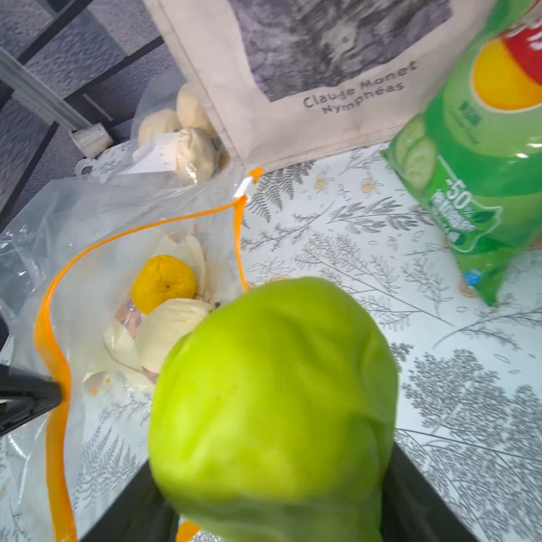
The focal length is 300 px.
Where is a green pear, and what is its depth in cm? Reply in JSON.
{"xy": [276, 398], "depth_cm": 6.3}
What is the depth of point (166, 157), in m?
0.436
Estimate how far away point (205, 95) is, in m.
0.350
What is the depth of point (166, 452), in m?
0.065
